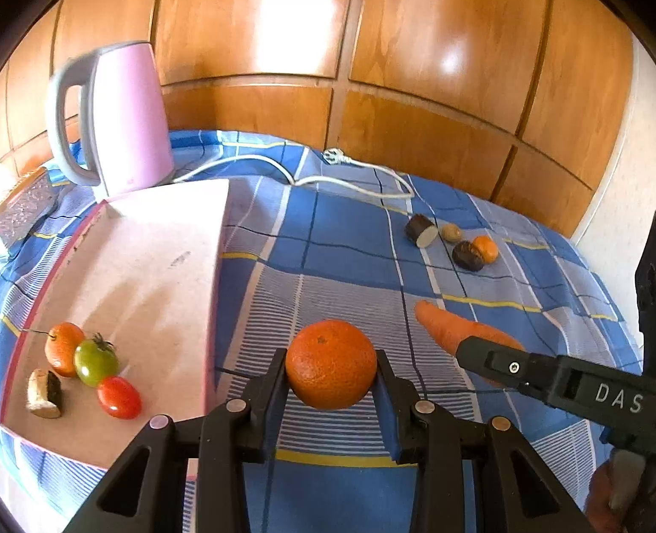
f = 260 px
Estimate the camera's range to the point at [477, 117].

391 millimetres

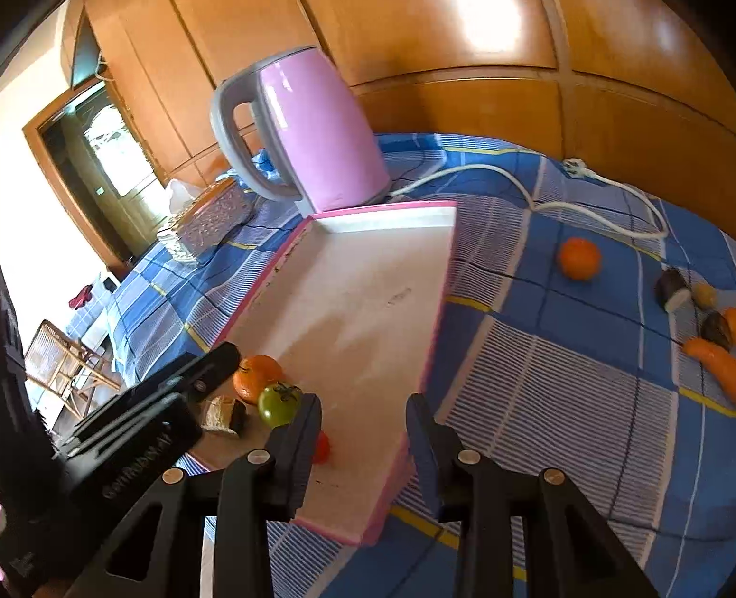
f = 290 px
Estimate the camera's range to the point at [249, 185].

304 millimetres

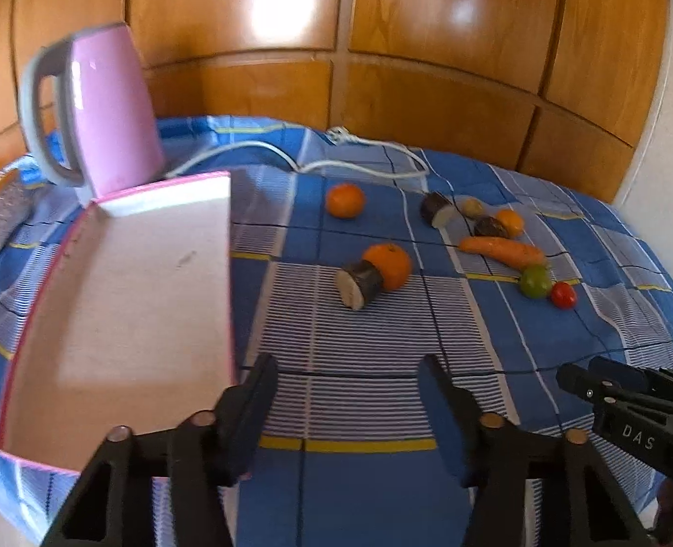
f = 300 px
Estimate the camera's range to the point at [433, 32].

350 millimetres

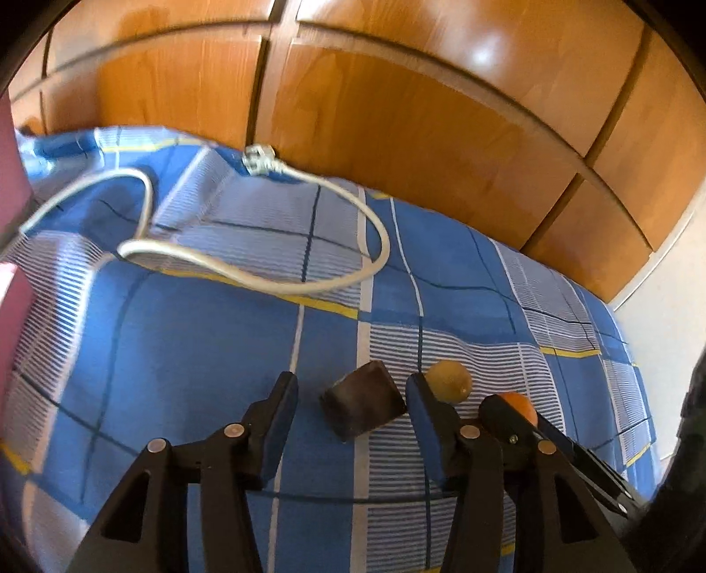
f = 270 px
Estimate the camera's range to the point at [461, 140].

226 millimetres

